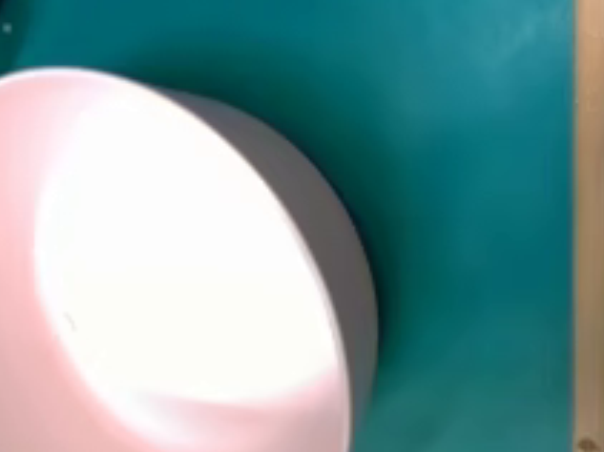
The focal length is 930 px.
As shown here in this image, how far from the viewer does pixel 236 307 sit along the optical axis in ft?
0.737

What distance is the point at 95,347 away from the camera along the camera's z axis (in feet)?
0.795

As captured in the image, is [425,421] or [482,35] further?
[425,421]

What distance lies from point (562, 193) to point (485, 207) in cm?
1.5

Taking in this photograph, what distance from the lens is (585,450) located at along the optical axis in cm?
19.9

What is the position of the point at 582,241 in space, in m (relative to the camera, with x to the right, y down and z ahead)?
(0.052, 0.003, 0.191)

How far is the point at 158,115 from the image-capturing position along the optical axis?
21.7 centimetres

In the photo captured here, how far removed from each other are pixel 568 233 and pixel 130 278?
0.340 ft

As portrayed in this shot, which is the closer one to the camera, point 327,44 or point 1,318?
point 327,44

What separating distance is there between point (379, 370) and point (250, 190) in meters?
0.050

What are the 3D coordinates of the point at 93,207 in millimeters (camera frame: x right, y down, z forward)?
(-53, -5, 232)

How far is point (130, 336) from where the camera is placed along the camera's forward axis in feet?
0.784

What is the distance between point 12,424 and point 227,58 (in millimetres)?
107

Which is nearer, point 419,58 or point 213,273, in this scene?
point 419,58

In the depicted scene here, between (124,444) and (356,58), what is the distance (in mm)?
114

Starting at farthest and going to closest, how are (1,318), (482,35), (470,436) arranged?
(1,318) > (470,436) > (482,35)

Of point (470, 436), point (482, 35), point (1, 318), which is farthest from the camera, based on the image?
point (1, 318)

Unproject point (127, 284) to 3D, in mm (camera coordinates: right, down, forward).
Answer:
(-45, 15, 236)

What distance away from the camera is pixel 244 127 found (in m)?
0.200

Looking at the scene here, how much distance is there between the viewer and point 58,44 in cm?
23.2

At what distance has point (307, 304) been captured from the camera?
216 mm

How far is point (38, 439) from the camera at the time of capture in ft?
0.758

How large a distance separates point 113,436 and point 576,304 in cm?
11.7
